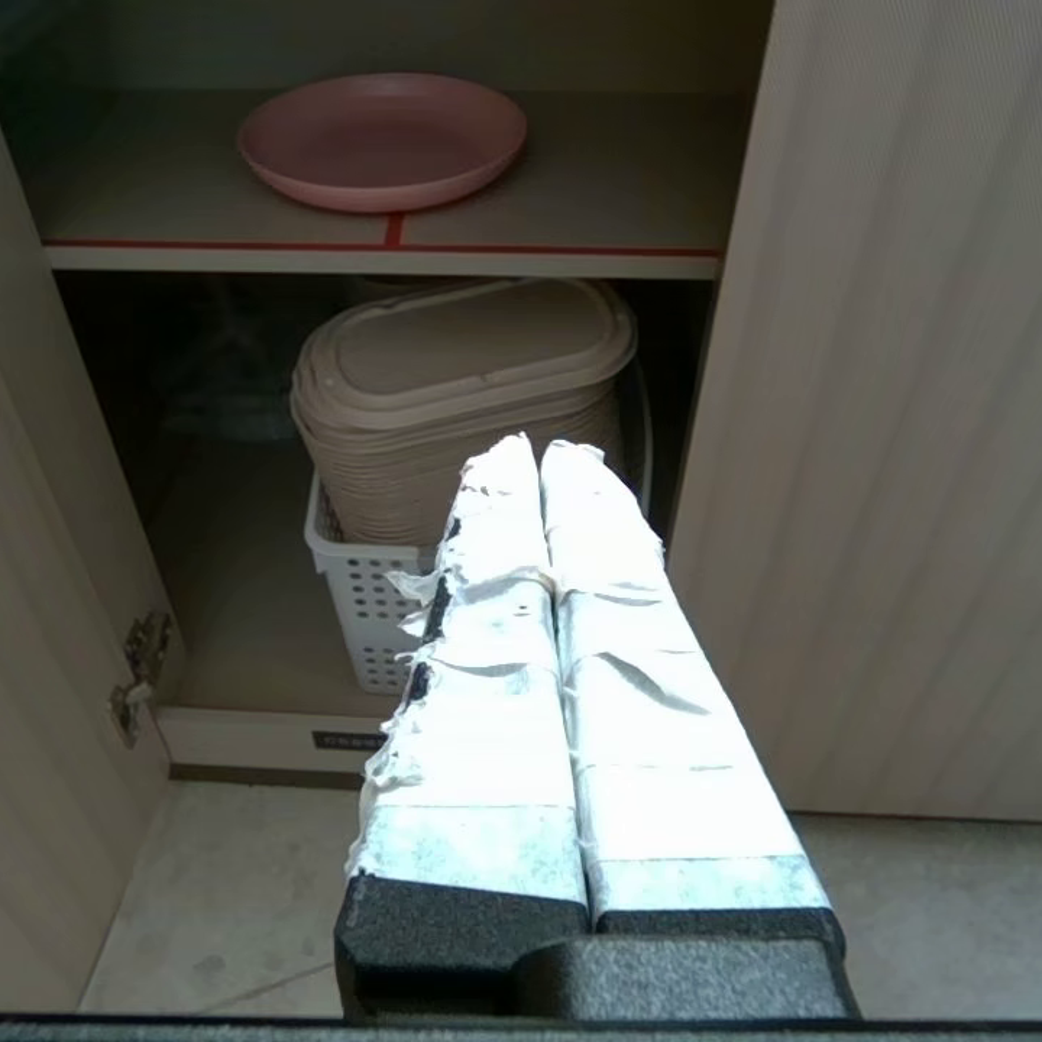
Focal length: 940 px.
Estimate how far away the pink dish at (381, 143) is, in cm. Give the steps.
Real size ≈ 19.2 cm
Edges: (238, 143), (524, 143)
Size in the image = 524 - 238 = 286 px
Depth = focal length × real size / size in the image = 940 × 19.2 / 286 = 63.1 cm
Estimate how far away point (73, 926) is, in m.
0.652
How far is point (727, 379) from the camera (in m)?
0.483
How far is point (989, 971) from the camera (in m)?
0.722
